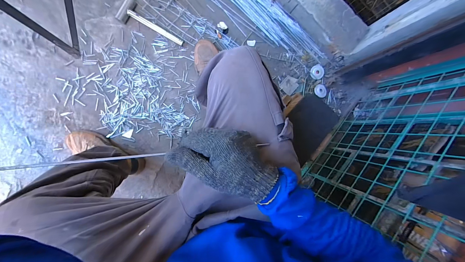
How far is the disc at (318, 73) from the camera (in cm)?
85.6
